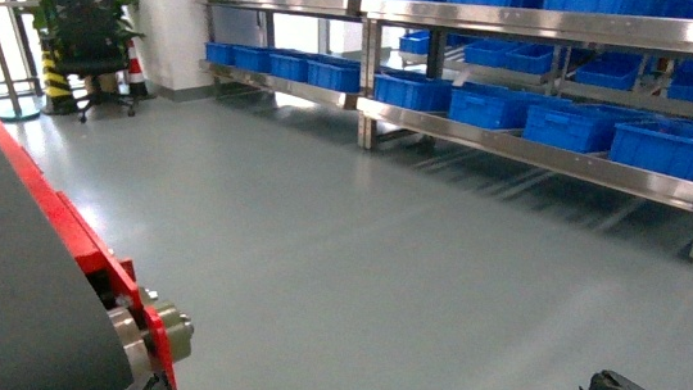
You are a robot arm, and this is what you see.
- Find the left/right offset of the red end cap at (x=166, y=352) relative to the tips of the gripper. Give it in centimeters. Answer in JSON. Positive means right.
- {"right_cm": -16.7}
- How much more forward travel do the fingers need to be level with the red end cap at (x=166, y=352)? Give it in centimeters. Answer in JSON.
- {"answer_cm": 30.3}
